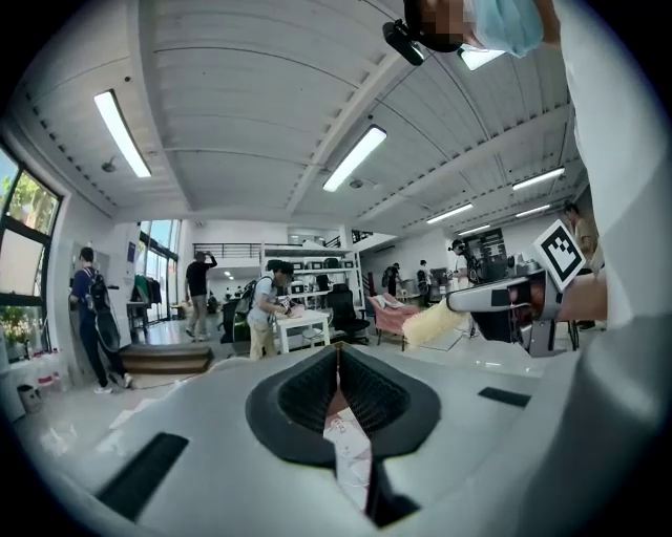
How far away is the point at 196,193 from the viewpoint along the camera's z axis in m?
2.093

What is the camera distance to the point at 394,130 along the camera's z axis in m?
1.538

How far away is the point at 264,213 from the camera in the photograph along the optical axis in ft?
9.772

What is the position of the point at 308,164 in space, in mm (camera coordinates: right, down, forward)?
(-413, -1489, 2010)

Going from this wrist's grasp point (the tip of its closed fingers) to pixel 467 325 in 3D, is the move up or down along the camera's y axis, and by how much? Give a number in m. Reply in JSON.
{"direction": "down", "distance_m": 1.066}

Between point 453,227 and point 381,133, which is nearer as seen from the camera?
point 381,133

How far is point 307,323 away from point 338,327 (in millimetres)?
905

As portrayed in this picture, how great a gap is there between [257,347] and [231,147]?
2.478 m

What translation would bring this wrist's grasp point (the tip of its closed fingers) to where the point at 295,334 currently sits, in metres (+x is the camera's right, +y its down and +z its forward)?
(-0.835, 1.266, 2.859)

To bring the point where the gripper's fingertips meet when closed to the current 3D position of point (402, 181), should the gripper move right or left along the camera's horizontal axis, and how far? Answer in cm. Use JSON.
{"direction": "right", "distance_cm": 122.5}

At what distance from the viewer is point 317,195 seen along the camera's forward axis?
9.568 ft

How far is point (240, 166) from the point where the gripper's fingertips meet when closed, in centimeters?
266.8

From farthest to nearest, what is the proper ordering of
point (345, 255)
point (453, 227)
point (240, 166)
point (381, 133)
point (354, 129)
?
point (453, 227) > point (345, 255) > point (240, 166) > point (354, 129) > point (381, 133)

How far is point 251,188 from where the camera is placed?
7.798 ft

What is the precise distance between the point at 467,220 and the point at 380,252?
341.0 cm

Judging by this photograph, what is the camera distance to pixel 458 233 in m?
4.898

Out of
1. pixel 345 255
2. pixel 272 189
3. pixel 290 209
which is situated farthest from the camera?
pixel 345 255

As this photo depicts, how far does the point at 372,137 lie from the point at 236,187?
2.253 metres

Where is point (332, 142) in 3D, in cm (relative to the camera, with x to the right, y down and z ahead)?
(-5.5, -144.3, 153.1)

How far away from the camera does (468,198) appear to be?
314.6 centimetres

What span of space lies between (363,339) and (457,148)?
3558 mm

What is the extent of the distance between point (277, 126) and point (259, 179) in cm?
104.5

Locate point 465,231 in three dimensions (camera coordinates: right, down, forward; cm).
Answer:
(460.7, -132.3, 470.4)

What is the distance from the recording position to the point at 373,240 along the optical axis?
17.133 ft

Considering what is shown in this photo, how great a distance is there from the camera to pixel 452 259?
446.3 centimetres

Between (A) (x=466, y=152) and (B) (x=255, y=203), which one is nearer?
(A) (x=466, y=152)

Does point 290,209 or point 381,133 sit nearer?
point 381,133
